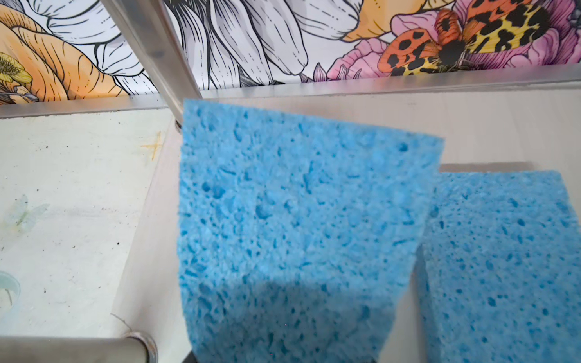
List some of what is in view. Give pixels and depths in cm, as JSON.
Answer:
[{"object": "blue sponge", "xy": [511, 284], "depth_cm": 12.3}]

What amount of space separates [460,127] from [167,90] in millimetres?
194

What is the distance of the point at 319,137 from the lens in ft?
0.26

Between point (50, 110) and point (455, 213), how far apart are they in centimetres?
47.2

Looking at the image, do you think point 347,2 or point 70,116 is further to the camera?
point 70,116

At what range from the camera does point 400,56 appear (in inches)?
12.23

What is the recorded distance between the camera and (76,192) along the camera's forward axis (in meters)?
0.27

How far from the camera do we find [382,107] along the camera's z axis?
197mm

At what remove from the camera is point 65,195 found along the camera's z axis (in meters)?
0.27

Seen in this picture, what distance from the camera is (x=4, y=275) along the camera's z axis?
0.747 feet

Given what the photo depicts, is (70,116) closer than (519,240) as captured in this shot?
No

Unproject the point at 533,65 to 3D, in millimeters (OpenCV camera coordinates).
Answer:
(268, -118, 319)

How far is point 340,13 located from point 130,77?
25.7cm

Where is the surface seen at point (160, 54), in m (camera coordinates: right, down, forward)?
(-0.075, -0.067, 0.154)

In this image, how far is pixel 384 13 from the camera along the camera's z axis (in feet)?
0.90

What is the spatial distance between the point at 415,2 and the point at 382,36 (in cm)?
3.6

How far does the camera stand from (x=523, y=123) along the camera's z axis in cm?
18.2

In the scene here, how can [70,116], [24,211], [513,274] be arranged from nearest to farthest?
[513,274], [24,211], [70,116]
